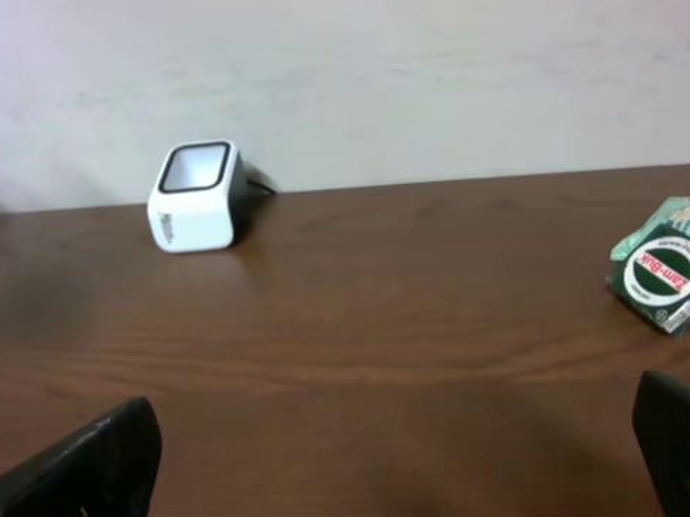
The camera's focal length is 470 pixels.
The camera's distance to the green pack @ <669, 273> comes out to 314mm.
Measured point to point, the green pack @ <669, 273> and point <20, 379> are 497mm apart.
The camera sees the scanner @ <196, 196> at a depth of 498mm.
From the lens, point <426, 127> is about 564mm away.
From where the picture was taken, point <463, 411> is about 292mm away.
From point <203, 387> to the scanner @ <196, 196> it is 225mm.
